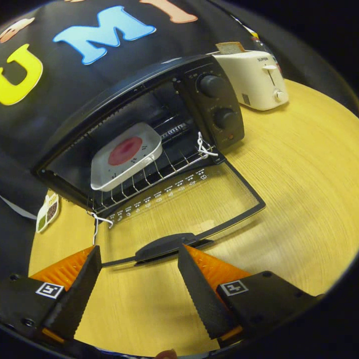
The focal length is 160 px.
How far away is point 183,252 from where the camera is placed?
0.435ft

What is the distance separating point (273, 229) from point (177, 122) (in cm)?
27.9

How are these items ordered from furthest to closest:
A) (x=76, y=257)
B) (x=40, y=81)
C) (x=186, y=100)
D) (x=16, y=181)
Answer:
(x=16, y=181)
(x=40, y=81)
(x=186, y=100)
(x=76, y=257)

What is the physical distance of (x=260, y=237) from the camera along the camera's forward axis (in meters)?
0.18

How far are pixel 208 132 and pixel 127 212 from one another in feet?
0.71

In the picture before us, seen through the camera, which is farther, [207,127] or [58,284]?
[207,127]

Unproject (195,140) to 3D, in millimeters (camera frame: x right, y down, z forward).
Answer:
(28, -74, 261)

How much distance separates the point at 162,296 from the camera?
17.0cm

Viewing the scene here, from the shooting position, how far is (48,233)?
1.167ft

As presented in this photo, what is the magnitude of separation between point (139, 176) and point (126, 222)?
10.5 centimetres

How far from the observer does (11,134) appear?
0.40 m

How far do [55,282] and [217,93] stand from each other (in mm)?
268

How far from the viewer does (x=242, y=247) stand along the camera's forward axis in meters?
0.18

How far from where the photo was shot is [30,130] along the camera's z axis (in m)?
0.45

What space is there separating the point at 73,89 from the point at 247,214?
72.5 cm

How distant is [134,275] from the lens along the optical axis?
8.07 inches

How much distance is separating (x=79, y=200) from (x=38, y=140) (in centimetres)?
57.4

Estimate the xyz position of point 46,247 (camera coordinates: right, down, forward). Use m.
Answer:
(-0.390, 0.247, 0.320)

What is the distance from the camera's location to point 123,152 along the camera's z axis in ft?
0.93

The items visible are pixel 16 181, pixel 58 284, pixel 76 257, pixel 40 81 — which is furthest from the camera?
pixel 16 181

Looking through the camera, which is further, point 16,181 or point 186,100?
point 16,181

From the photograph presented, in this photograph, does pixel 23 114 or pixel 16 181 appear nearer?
pixel 23 114

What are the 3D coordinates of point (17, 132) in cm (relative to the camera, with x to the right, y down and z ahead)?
(-72.5, -26.8, 41.7)
